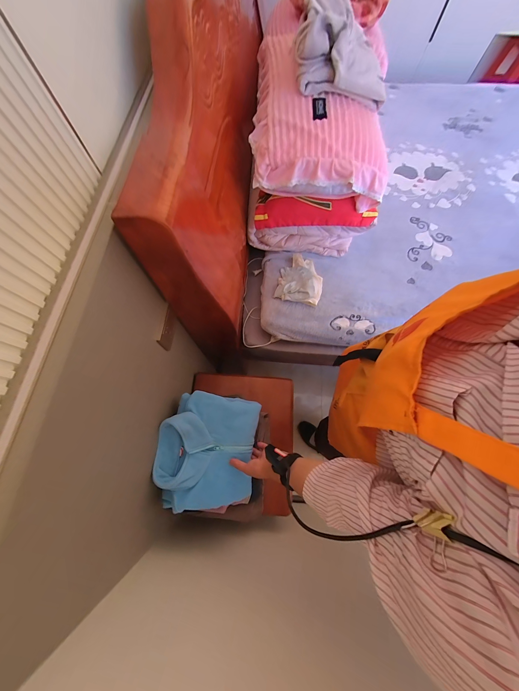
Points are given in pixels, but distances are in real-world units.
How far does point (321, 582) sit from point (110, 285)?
947mm

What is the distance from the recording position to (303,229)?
35.62 inches

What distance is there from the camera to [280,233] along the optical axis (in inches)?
36.34

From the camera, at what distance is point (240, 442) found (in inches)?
25.13

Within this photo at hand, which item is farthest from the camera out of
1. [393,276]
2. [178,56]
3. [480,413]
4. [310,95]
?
[393,276]

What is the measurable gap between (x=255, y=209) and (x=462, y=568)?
0.911 meters

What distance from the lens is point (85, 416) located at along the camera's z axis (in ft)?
1.976

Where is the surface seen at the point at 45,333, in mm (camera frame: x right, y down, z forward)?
(-318, -18, 346)

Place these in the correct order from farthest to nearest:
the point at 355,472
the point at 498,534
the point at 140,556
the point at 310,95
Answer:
1. the point at 310,95
2. the point at 140,556
3. the point at 355,472
4. the point at 498,534

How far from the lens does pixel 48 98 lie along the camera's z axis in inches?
12.96

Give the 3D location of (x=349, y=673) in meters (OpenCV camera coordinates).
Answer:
(0.166, 0.606, 0.430)

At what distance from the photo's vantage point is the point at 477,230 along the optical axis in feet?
3.457

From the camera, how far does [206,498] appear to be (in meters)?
0.603

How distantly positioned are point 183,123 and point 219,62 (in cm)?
33.4

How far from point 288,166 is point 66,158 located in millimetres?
540

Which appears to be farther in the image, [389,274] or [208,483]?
[389,274]

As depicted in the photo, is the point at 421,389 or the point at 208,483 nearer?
the point at 421,389

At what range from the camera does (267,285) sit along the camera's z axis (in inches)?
37.84

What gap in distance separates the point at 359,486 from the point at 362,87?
1.004 metres

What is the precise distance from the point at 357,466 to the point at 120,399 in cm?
63.3

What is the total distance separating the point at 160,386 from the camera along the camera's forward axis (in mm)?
741

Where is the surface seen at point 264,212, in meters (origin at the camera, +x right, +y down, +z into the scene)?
(0.019, -0.456, 0.802)
